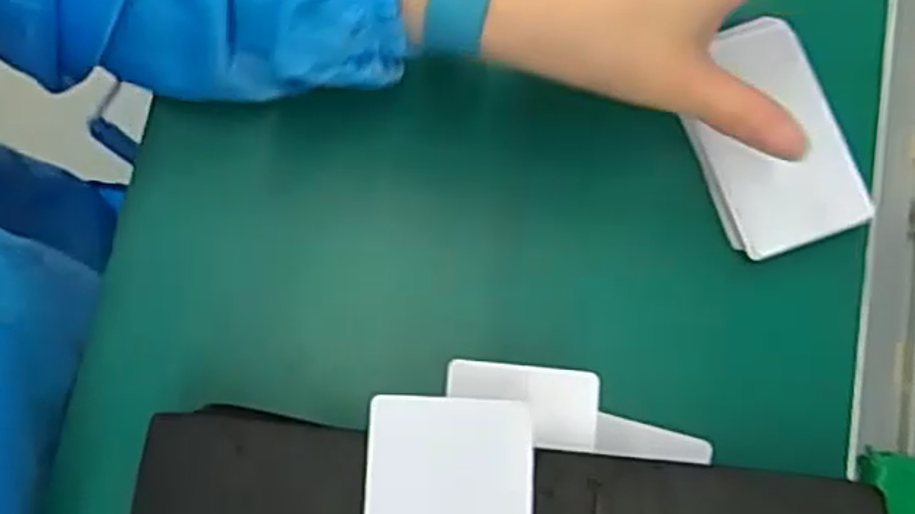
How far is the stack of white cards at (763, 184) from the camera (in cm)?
37.3
